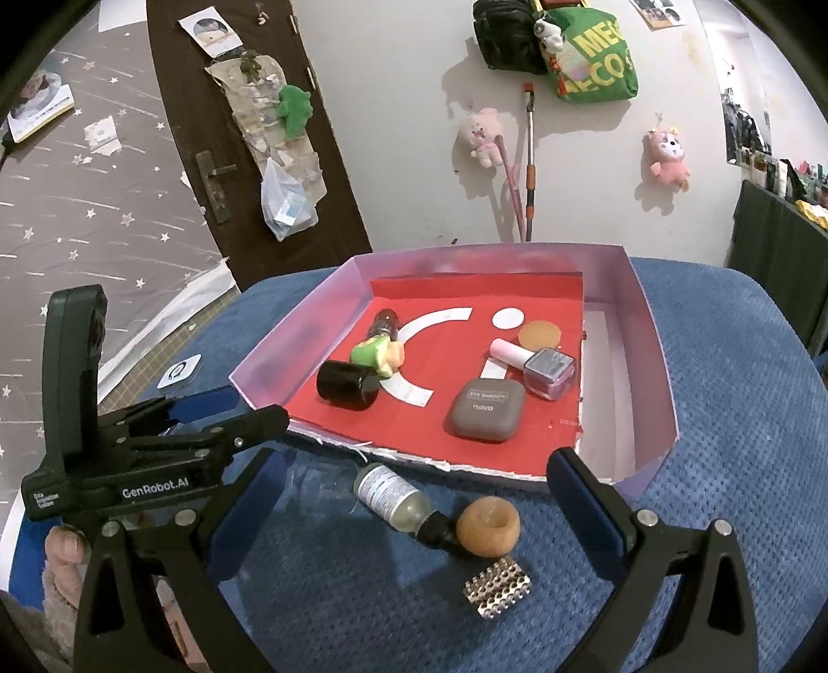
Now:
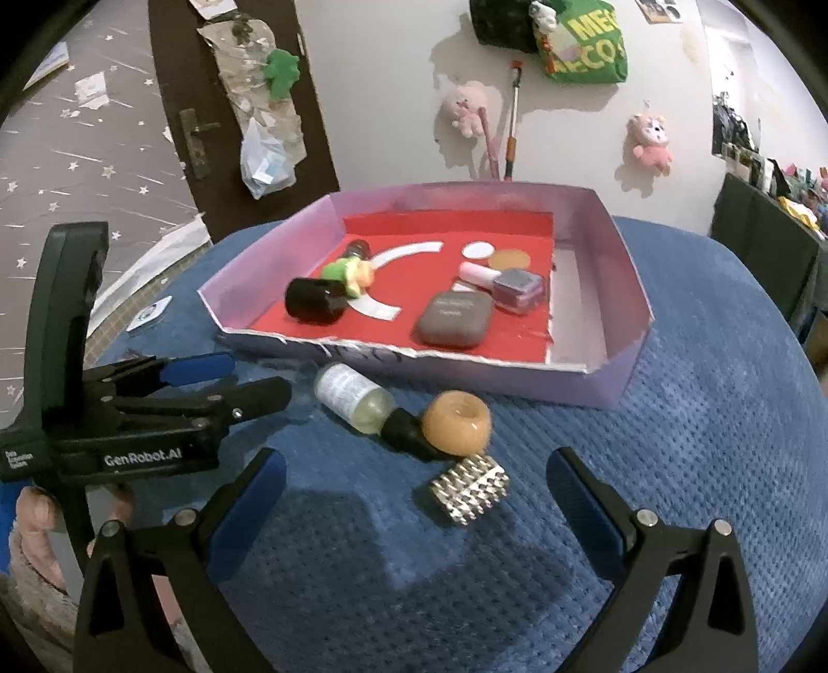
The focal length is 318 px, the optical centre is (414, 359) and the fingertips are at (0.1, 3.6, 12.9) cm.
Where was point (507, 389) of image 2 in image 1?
[537, 489]
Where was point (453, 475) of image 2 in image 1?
[481, 577]
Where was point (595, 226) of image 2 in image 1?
[624, 287]
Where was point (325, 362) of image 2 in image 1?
[364, 464]
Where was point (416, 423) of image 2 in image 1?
[451, 525]
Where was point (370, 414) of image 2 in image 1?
[408, 517]
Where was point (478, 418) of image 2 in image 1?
[508, 525]
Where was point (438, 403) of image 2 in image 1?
[471, 509]
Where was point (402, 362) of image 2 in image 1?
[437, 470]
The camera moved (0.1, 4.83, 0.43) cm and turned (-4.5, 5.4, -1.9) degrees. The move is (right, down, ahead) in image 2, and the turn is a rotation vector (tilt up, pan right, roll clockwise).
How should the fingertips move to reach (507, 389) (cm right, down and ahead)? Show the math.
In image 1: (537, 489)
Lens distortion: too large to triangulate
Depth by eye ~ 17.0 cm
Right of the camera ~ 5.2 cm
Down from the camera ~ 1.7 cm
From the fingertips = (right, down, depth) - fingertips = (5.2, 1.7, 17.0) - (0.1, 3.6, 12.9) = (5.1, -1.9, 4.1) cm
If I closed now, would that point be between the fingertips? no
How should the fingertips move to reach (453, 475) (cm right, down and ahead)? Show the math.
In image 1: (481, 577)
Lens distortion: too large to triangulate
Depth by eye ~ 13.2 cm
Right of the camera ~ 1.7 cm
Down from the camera ~ 5.1 cm
From the fingertips = (right, down, depth) - fingertips = (1.7, 5.1, 13.2) - (0.1, 3.6, 12.9) = (1.6, 1.5, 0.3) cm
If I closed now, would that point be between the fingertips? maybe
